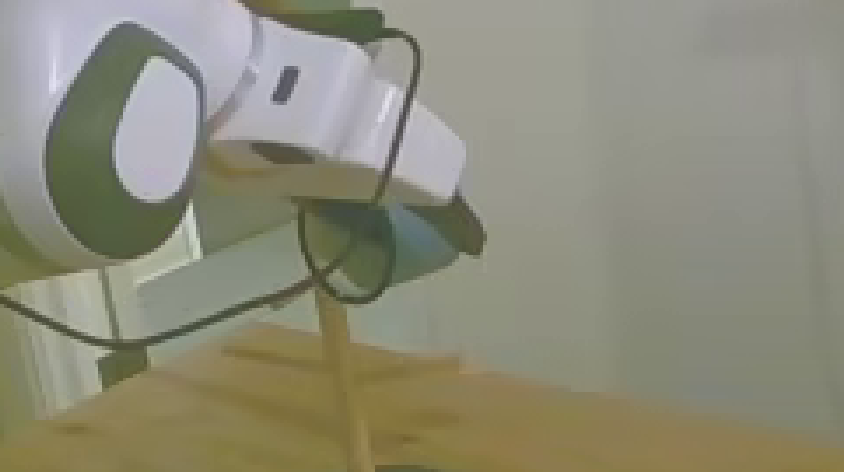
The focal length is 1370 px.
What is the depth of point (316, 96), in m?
0.701
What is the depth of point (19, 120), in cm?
61.5
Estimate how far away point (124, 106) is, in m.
0.619
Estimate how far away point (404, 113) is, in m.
0.723
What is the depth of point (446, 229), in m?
0.821
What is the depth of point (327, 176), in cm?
77.6
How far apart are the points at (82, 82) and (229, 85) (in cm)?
9.9
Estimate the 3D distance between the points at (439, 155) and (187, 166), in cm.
15.0
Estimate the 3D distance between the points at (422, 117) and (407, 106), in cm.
1.1
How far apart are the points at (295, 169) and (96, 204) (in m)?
0.187
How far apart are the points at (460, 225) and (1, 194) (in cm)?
29.5
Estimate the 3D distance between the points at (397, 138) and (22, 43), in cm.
19.6
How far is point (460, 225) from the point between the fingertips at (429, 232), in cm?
6.0
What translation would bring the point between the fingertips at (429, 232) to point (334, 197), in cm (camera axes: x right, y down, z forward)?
-6.0, -2.3, -1.1
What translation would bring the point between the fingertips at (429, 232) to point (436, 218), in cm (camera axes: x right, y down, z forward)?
0.6, -1.2, -7.6
